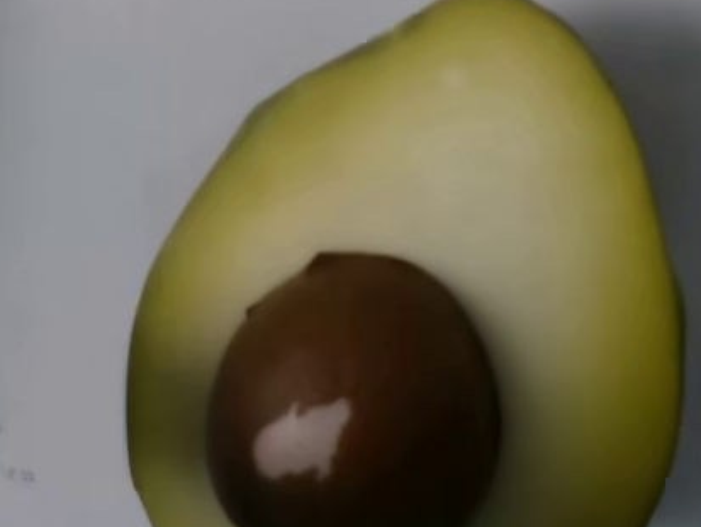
### distance left right from fingers to the avocado in millimeters? A rough figure will do.
right: 10

### What's the depth to the avocado in millimeters? A rough figure will do. Just the number.
105

### How much up-down offset separates the avocado from the TCP's approach line in the tool frame in millimeters? A rough figure will do.
up: 18

